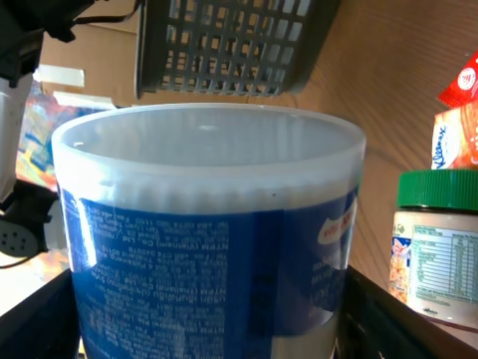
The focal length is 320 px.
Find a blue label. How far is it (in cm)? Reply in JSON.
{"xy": [197, 284], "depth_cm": 6.3}
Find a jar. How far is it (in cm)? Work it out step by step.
Pixel: (456, 278)
Edge pixels: (456, 170), (456, 326)
Size in pixels = 326 - 170 = 156 px
Real size ≈ 8.2 cm
Distance from the camera = focal length × real size / size in pixels = 320 × 8.2 / 156 = 16.8 cm
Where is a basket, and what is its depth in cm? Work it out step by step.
Pixel: (221, 46)
Edge pixels: (137, 49), (320, 49)
Size in pixels = 320 - 137 = 183 px
Real size ≈ 28.0 cm
Distance from the camera = focal length × real size / size in pixels = 320 × 28.0 / 183 = 49.0 cm
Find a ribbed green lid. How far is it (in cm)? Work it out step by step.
Pixel: (467, 189)
Edge pixels: (460, 209), (463, 170)
Size in pixels = √((463 - 460)² + (209 - 170)²) = 39 px
Real size ≈ 2.2 cm
Distance from the camera = focal length × real size / size in pixels = 320 × 2.2 / 39 = 18.1 cm
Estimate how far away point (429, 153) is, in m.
0.266
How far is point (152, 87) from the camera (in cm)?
51.1
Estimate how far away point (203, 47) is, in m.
0.487
